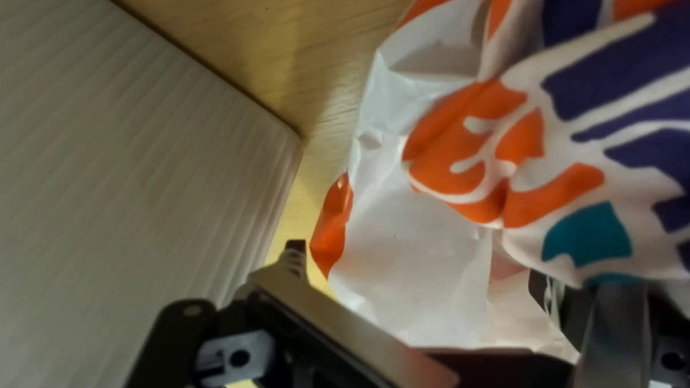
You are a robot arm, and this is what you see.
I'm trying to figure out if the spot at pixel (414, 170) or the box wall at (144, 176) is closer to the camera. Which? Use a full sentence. Comparing the spot at pixel (414, 170) and the box wall at (144, 176), the smaller distance from the camera belongs to the spot at pixel (414, 170).
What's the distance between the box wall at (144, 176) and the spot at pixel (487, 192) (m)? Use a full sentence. Between the box wall at (144, 176) and the spot at pixel (487, 192), the distance is 0.126 m.
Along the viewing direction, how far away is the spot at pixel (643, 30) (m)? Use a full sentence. The picture puts the spot at pixel (643, 30) at a depth of 0.077 m.
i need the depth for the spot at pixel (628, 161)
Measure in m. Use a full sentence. The spot at pixel (628, 161) has a depth from the camera of 0.085 m.
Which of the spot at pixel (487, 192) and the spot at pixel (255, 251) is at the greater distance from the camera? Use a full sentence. Of the pair the spot at pixel (487, 192) and the spot at pixel (255, 251), the one farther out is the spot at pixel (255, 251).
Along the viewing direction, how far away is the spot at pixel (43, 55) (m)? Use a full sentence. In this image, the depth of the spot at pixel (43, 55) is roughly 0.159 m.
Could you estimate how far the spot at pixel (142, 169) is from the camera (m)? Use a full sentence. The spot at pixel (142, 169) is at a depth of 0.162 m.
